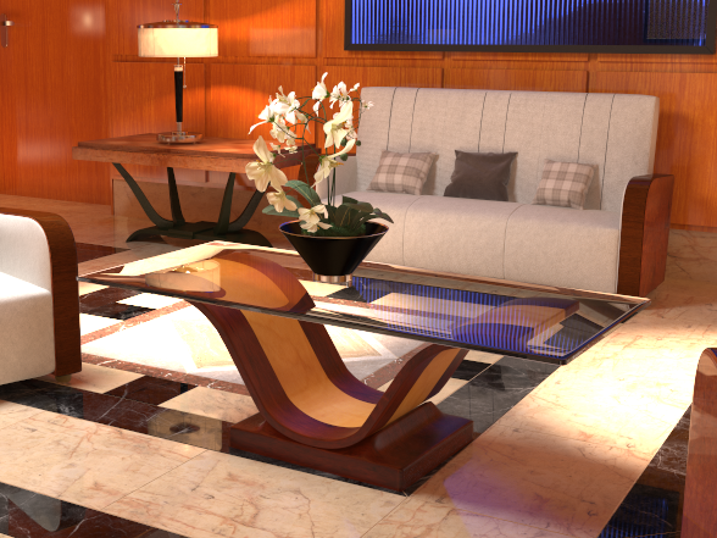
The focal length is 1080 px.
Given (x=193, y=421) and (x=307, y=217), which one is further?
(x=193, y=421)

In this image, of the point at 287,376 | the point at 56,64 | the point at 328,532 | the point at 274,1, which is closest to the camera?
the point at 328,532

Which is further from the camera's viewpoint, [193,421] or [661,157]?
[661,157]

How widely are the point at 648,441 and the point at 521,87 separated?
2.83 m

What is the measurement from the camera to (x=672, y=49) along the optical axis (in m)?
5.38

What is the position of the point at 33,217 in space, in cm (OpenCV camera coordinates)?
(-114, -18, 372)

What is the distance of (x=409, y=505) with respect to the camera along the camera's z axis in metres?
2.89

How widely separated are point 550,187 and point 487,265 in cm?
49

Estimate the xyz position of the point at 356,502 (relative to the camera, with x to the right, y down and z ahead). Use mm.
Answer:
(-6, 624, 2907)

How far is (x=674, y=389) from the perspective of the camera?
12.8ft

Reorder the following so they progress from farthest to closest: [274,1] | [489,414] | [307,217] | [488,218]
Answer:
[274,1] > [488,218] > [489,414] > [307,217]

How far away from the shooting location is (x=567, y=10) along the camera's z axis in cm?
558

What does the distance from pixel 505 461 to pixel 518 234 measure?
6.97ft

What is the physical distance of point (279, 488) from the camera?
2.98m

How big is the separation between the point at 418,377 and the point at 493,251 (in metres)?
2.30

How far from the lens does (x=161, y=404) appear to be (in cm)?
362

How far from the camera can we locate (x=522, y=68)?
5817mm

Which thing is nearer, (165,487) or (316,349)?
(165,487)

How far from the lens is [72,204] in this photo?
25.5ft

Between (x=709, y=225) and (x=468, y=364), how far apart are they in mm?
1989

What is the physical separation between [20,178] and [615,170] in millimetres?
4720

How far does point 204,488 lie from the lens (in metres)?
2.96

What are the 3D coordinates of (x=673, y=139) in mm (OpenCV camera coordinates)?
(1566, -645, 5516)
